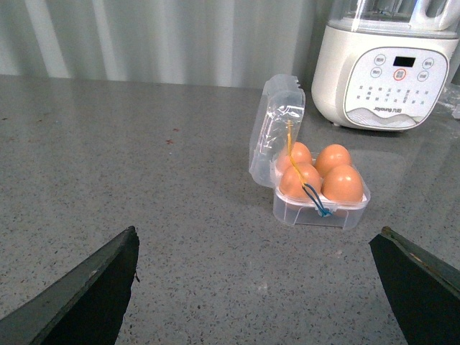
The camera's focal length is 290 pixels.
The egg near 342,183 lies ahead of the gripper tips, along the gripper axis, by 17.0 centimeters.
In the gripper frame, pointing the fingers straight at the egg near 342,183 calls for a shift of 10.6 centimeters right and 8.2 centimeters down.
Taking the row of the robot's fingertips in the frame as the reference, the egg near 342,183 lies above it.
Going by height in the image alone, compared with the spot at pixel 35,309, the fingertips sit higher.
